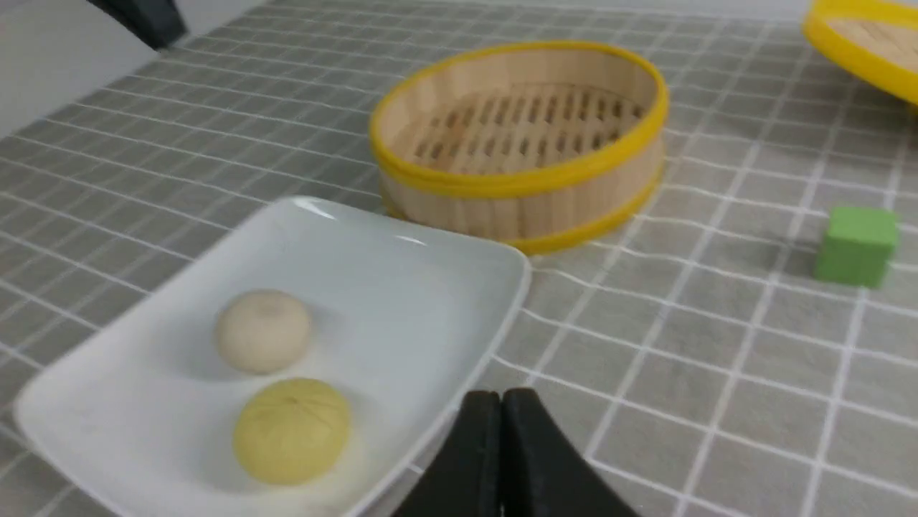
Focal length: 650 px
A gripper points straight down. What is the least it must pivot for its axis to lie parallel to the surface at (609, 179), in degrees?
3°

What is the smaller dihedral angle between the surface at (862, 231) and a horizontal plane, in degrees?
3°

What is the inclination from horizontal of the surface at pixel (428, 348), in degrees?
1°

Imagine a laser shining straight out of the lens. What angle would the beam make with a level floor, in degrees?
37°

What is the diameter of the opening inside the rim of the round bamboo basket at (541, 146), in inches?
8.6 inches

